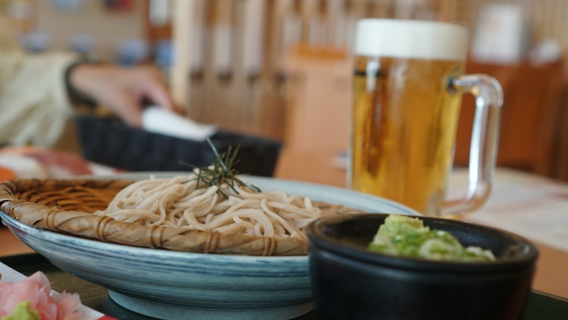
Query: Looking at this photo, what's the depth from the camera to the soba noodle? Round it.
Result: 55 centimeters
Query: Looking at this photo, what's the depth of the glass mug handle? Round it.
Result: 71 centimeters
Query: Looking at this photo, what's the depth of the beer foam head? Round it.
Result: 70 centimeters
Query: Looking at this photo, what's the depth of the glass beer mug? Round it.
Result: 71 centimeters
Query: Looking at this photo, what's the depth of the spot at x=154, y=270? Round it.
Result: 48 centimeters
